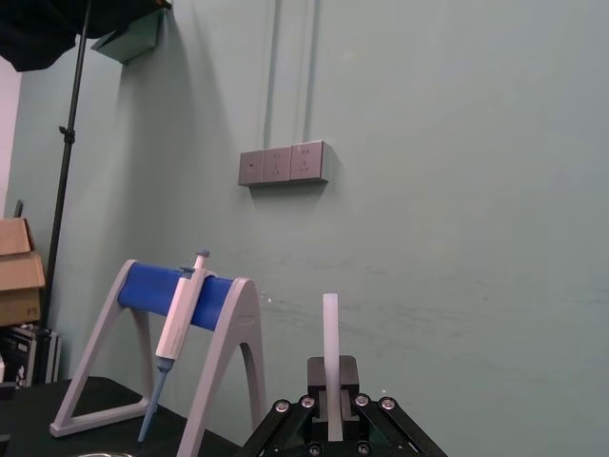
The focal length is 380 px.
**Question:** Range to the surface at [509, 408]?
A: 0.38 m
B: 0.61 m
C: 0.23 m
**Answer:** B

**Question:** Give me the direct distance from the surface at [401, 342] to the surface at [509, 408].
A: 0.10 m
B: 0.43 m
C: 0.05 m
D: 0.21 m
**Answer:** D

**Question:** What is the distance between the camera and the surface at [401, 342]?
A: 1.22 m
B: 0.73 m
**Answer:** B

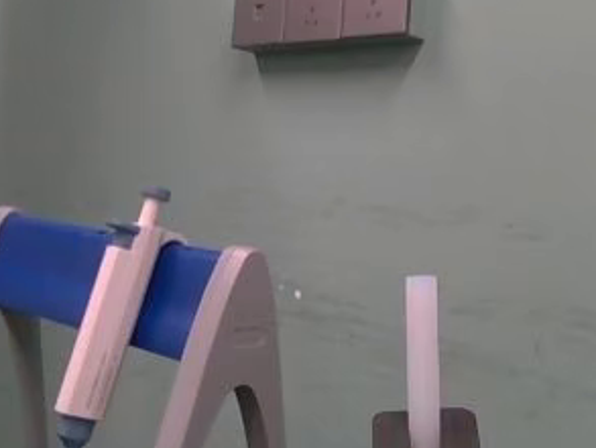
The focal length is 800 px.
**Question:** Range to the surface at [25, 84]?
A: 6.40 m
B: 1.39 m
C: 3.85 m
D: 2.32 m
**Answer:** B

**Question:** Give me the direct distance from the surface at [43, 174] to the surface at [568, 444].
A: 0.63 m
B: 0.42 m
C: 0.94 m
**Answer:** C

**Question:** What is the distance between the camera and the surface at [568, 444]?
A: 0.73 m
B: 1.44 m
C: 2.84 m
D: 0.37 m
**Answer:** A

